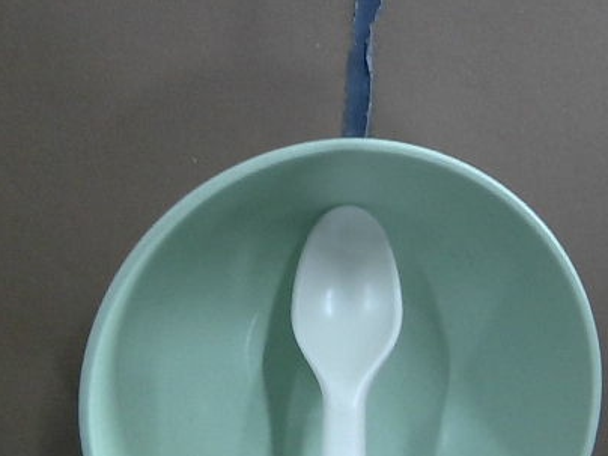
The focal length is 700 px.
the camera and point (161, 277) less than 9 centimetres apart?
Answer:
Nope.
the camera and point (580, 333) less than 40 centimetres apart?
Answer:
Yep.
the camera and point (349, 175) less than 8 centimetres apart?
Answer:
Nope.
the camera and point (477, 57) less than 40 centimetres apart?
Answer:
Yep.
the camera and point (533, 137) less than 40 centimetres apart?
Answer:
Yep.
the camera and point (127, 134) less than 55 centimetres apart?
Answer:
Yep.
